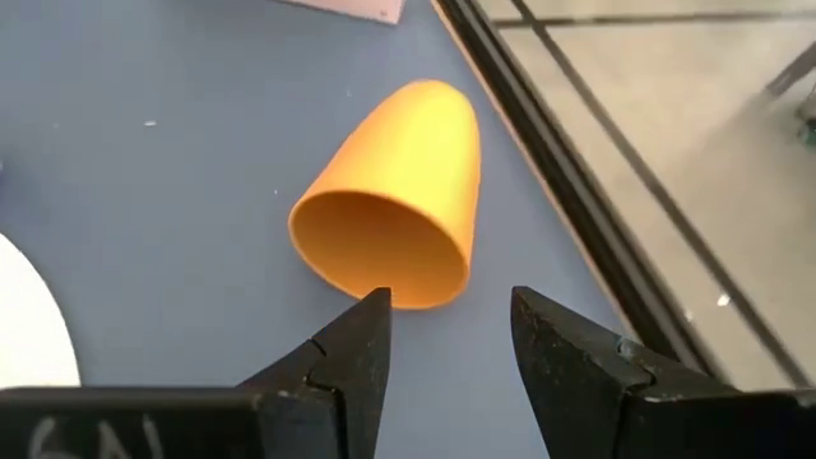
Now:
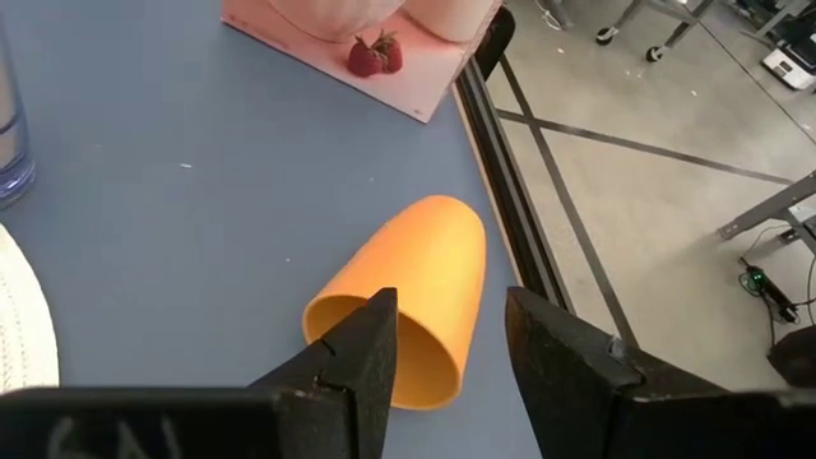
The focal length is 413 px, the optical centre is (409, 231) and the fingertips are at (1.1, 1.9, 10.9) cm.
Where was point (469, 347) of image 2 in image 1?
[473, 235]
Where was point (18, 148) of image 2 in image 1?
out of view
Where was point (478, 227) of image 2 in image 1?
[465, 105]
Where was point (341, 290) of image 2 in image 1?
[325, 186]
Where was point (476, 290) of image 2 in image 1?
[474, 172]
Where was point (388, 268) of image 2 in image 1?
[375, 158]
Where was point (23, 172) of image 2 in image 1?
out of view
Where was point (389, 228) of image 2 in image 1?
[371, 119]
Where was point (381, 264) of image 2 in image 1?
[367, 155]
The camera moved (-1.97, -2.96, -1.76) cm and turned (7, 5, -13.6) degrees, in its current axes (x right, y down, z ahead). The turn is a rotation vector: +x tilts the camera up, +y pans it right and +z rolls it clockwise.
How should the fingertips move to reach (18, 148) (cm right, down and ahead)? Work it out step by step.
In image 1: out of view, so can't triangulate
Depth: about 19.0 cm
Right of the camera: about -18.2 cm
Down from the camera: about -3.9 cm
From the fingertips = (right, down, depth) - fingertips = (-18.2, -3.9, 19.0) - (1.1, 1.9, 10.9) = (-19.3, -5.8, 8.1) cm
Between the fingers? no
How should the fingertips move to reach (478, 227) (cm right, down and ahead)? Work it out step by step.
In image 1: (465, 105)
Lens distortion: small
Without the rotation = (465, 105) rotated by (-7, -5, 13.6) degrees = (449, 171)
Disparity in y = 171 - 227 = -56 px
Pixels from centre = 171 - 231 = -60 px
Depth = (focal length * move down - pixels from centre * move ahead) / disparity = (413 * (-2.96) - (-60) * (-1.76)) / (-56) = (-1222.48 - 105.6) / (-56) = -1328.08 / (-56) = 23.7 cm
Right of the camera = (x - centre x) * depth / focal length = (478 - 409) * 23.7 / 413 = 4.0 cm
Down from the camera = (y - centre y) * depth / focal length = (227 - 231) * 23.7 / 413 = -0.2 cm
From the fingertips = (right, down, depth) - fingertips = (4.0, -0.2, 23.7) - (1.1, 1.9, 10.9) = (2.9, -2.1, 12.8) cm
Between the fingers? no
